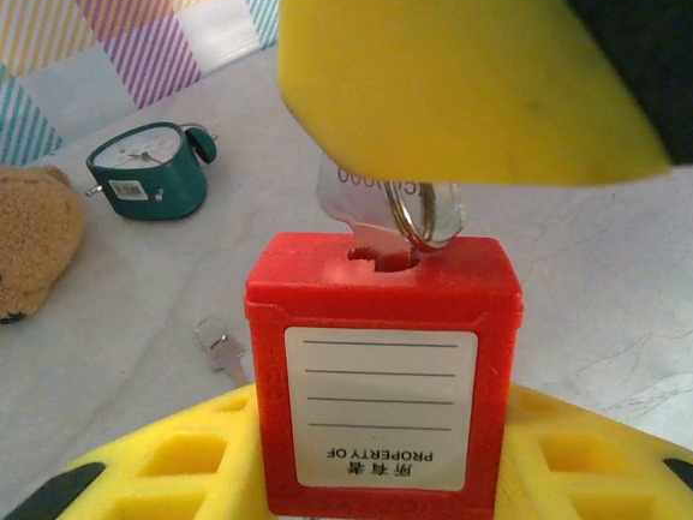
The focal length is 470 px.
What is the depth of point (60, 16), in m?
0.466
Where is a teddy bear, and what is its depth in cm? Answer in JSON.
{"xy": [41, 208], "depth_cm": 34.3}
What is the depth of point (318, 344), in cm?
6.5
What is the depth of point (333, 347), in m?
0.065
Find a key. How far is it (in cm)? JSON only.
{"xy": [225, 354], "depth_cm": 32.0}
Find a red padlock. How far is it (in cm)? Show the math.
Pixel: (382, 366)
Edge pixels: (256, 373), (508, 380)
Span in the image = sqrt((508 - 256)**2 + (380 - 373)**2) = 252 px
True span ~ 3.5 cm
Distance = focal length * true span / span in the image = 470 * 3.5 / 252 = 6.5 cm
